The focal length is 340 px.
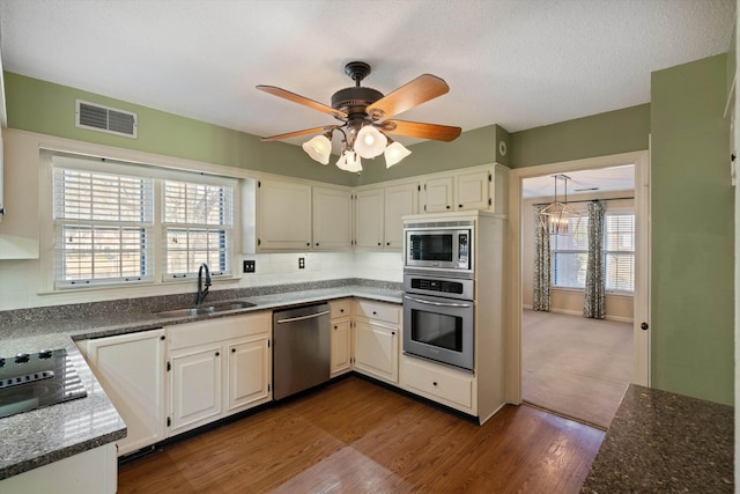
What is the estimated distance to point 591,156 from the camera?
277 cm

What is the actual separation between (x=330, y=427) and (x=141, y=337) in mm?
1524

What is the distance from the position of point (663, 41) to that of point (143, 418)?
3.74m

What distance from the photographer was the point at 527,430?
2.72 meters

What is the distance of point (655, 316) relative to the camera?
6.59ft

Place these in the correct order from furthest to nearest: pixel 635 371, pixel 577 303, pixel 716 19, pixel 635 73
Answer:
pixel 577 303 > pixel 635 371 > pixel 635 73 > pixel 716 19

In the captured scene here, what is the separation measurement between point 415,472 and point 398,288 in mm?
2039

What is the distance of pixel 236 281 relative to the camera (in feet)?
11.0

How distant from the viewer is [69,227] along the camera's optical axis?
246 centimetres

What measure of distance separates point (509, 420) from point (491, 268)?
1272 mm

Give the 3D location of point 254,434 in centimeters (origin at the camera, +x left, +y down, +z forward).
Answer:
(88, 143, 262)

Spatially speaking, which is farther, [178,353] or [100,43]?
[178,353]

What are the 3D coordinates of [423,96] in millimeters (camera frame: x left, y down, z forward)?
(-245, -684, 1565)

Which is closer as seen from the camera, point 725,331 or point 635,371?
point 725,331

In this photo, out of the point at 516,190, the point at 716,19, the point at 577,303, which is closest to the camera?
the point at 716,19

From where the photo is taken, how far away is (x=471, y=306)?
2.77 metres

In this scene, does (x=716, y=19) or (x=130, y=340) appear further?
(x=130, y=340)

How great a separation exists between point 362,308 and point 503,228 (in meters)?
1.60

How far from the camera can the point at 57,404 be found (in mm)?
1182

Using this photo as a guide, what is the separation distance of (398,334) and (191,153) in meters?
2.45

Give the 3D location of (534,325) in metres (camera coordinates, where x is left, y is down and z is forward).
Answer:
(-2.91, 1.39, 6.07)

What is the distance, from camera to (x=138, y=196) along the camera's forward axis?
9.11 feet

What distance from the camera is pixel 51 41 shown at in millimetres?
1783
